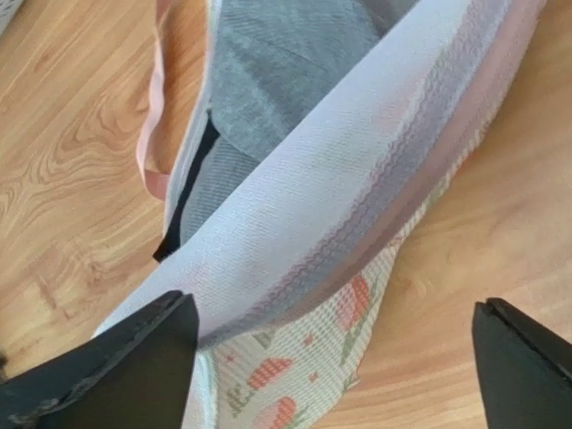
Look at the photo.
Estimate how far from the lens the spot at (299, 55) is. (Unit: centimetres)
About 32.2cm
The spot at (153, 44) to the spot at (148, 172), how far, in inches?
About 3.6in
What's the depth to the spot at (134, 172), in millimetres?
About 492mm
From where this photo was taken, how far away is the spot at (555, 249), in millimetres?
About 299mm
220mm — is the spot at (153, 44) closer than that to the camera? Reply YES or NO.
NO
